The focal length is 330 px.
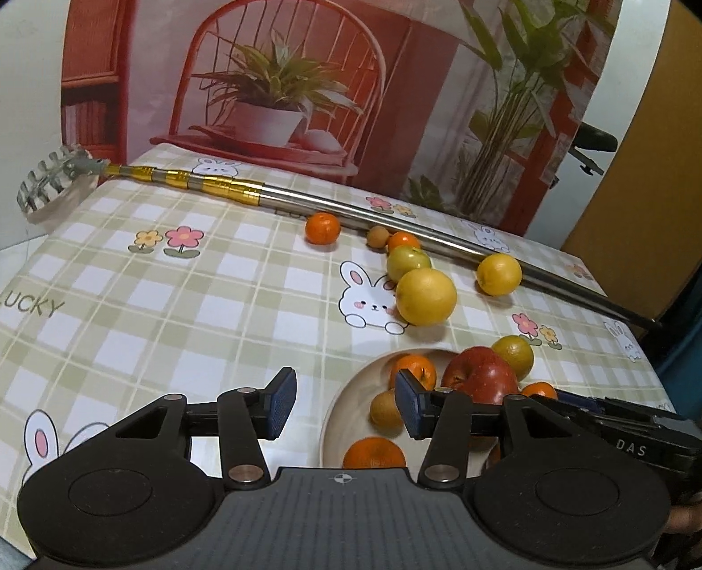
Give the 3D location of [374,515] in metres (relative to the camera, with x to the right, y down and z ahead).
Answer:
(0.004, 0.038, 0.046)

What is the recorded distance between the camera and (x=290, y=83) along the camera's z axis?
56.7 centimetres

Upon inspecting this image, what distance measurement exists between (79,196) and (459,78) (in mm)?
738

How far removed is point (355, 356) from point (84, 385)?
216mm

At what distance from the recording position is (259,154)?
0.660 metres

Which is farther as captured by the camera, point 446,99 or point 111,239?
point 446,99

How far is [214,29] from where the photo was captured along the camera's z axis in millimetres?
461

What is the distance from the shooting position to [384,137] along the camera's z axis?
0.669 meters

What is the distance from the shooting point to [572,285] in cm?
45.8

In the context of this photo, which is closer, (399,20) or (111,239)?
(111,239)

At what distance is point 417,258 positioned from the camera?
0.336m

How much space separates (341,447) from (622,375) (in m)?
0.453

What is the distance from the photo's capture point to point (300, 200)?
0.397m

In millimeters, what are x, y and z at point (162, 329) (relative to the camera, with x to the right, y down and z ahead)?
(-148, 34, 229)

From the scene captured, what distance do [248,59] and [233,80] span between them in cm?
5.3

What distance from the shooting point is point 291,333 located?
0.268 metres

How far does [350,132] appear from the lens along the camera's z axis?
0.656 m

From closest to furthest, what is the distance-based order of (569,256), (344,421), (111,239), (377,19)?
1. (344,421)
2. (111,239)
3. (377,19)
4. (569,256)

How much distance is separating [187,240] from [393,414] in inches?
10.34

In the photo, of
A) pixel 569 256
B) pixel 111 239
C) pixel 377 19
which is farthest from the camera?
pixel 569 256

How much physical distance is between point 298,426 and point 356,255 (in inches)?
8.68

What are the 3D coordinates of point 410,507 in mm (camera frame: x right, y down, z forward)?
(10, 39, 47)

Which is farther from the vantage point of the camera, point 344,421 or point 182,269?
point 182,269
